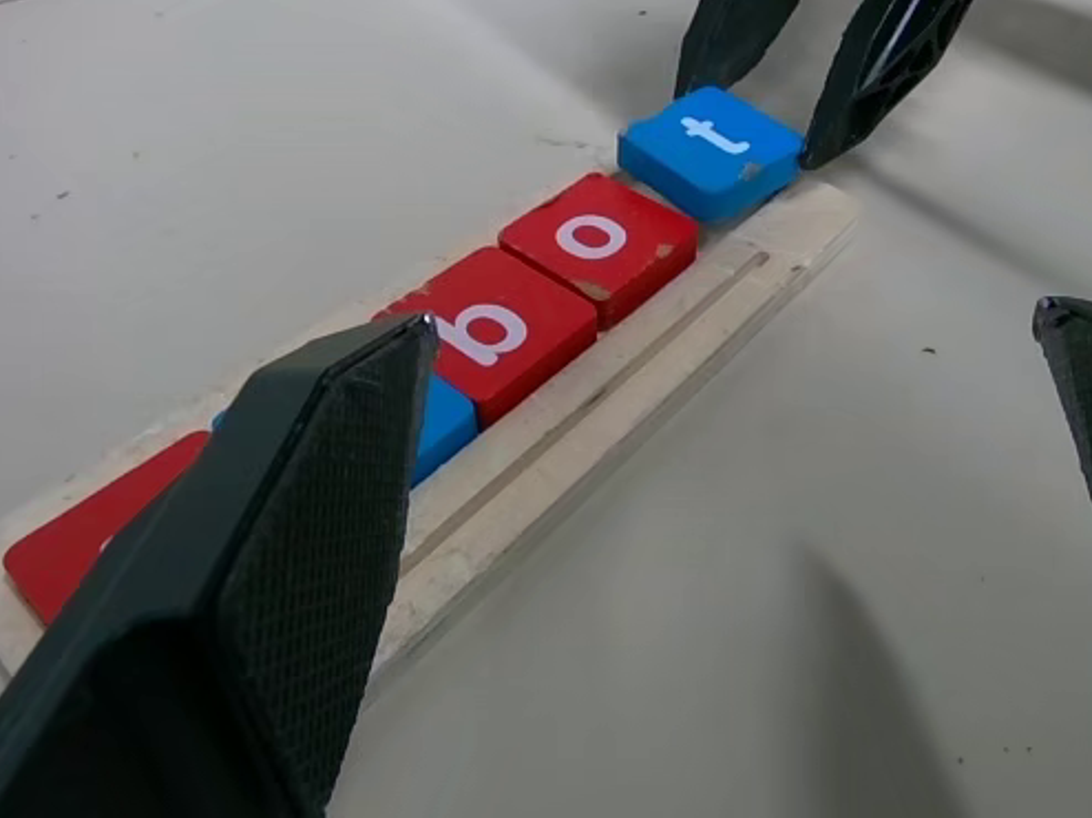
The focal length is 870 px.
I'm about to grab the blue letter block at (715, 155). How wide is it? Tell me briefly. Looks like 0.032 m.
